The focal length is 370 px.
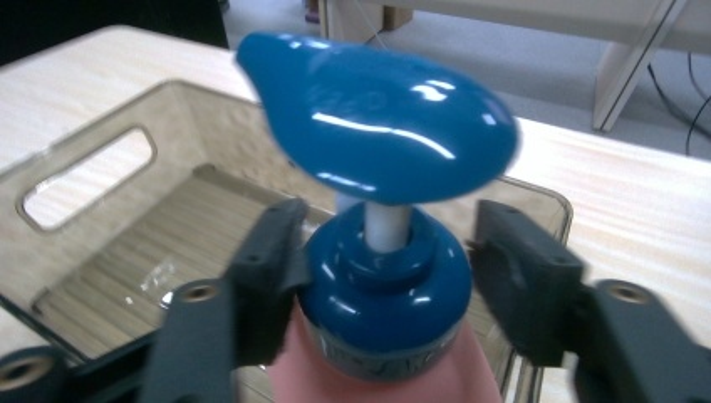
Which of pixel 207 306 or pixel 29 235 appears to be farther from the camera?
pixel 29 235

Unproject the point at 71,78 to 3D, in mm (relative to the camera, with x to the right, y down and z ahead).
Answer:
(-329, -145, 420)

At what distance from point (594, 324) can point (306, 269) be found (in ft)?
0.175

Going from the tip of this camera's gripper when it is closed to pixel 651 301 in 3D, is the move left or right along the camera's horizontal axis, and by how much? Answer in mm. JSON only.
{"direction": "right", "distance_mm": 44}

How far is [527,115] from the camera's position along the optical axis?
155.5 centimetres

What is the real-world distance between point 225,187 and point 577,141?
0.308 m

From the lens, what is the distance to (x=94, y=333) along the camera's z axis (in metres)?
0.206

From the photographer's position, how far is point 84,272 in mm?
233

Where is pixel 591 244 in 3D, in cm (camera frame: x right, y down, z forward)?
(16.2, 2.9, 24.8)

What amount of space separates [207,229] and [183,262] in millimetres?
30

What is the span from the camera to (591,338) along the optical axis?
6.6 cm

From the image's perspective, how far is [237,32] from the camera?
7.080 ft

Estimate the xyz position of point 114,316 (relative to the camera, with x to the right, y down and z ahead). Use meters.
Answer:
(-0.141, 0.067, 0.214)

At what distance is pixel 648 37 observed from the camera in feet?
3.981

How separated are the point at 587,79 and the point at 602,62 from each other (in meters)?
0.090

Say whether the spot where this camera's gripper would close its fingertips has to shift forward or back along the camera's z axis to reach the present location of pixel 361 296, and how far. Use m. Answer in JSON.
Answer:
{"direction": "back", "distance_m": 0.052}

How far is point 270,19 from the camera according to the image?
7.507 ft

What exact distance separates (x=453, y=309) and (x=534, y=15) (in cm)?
158.9

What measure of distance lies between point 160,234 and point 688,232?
14.68 inches

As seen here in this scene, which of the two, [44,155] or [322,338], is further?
[44,155]

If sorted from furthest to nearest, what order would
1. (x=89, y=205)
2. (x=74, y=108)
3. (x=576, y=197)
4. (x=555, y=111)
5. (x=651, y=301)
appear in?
1. (x=555, y=111)
2. (x=74, y=108)
3. (x=576, y=197)
4. (x=89, y=205)
5. (x=651, y=301)

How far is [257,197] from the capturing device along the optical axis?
279mm

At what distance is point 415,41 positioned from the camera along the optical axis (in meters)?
2.051

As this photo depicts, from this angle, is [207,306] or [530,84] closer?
[207,306]

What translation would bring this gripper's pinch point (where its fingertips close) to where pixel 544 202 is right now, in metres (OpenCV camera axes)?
(0.082, -0.008, 0.061)

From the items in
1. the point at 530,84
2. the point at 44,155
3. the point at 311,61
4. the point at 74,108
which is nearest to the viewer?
the point at 311,61

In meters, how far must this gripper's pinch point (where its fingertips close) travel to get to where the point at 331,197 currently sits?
0.148
